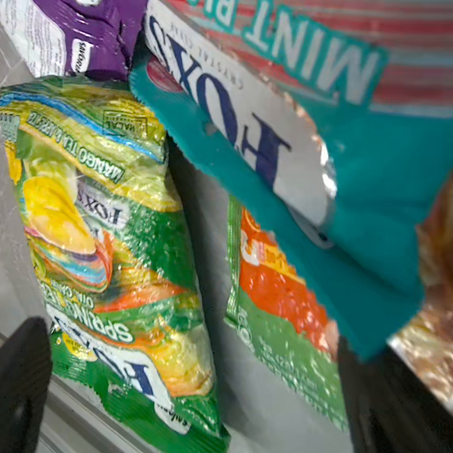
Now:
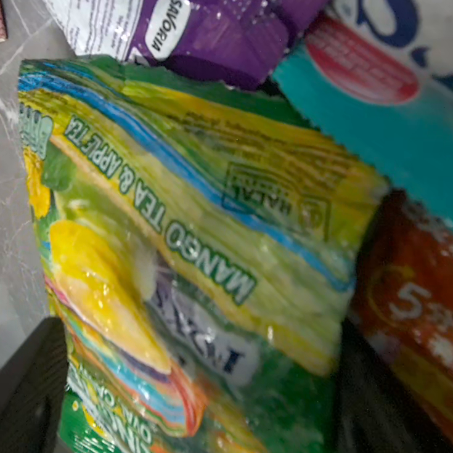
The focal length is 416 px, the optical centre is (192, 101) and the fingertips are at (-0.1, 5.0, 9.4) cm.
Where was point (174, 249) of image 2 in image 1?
[83, 162]
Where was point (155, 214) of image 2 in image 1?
[73, 147]
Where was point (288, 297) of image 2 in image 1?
[137, 172]
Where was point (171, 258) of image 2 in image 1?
[82, 168]
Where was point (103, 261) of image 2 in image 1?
[54, 195]
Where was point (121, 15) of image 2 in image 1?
[56, 52]
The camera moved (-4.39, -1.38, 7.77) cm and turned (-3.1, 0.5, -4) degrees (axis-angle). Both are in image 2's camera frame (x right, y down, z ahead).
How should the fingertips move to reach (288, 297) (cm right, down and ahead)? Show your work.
In image 1: (137, 172)
Lens distortion: small
With the camera's turn undone = (137, 172) rotated by (3.1, -0.5, 4) degrees = (130, 145)
Shift in x = 130 − 288 = -158 px
Pixels from centre = 130 − 192 = -62 px
Depth = (focal length × move right − pixels from centre × move ahead) ÷ shift = (416 × (-4.39) − (-62) × 7.77) ÷ (-158) = (-1826.24 − (-481.74)) ÷ (-158) = -1344.5 ÷ (-158) = 8.5 cm
Right of the camera ≈ 2.0 cm
Down from the camera ≈ 3.8 cm
Offset = (right, down, depth) − fingertips = (2.0, 3.8, 8.5) − (-0.1, 5.0, 9.4) = (2.1, -1.2, -0.9) cm
Between the fingers? maybe
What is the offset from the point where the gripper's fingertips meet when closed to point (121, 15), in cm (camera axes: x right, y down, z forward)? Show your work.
In image 1: (56, 52)
Lens distortion: small
With the camera's turn undone = (56, 52) rotated by (3.1, -0.5, 4) degrees = (55, 19)
Shift in x = 55 − 121 = -66 px
Pixels from centre = 55 − 192 = -137 px
Depth = (focal length × move right − pixels from centre × move ahead) ÷ shift = (416 × (-4.39) − (-137) × 7.77) ÷ (-66) = (-1826.24 − (-1064.49)) ÷ (-66) = -761.75 ÷ (-66) = 11.5 cm
Right of the camera = (x − centre x) × depth ÷ focal length = (121 − 192) × 11.5 ÷ 416 = -2.0 cm
Down from the camera = (y − centre y) × depth ÷ focal length = (15 − 101) × 11.5 ÷ 416 = -2.4 cm
Offset = (right, down, depth) − fingertips = (-2.0, -2.4, 11.5) − (-0.1, 5.0, 9.4) = (-1.9, -7.4, 2.1) cm
Between the fingers? no
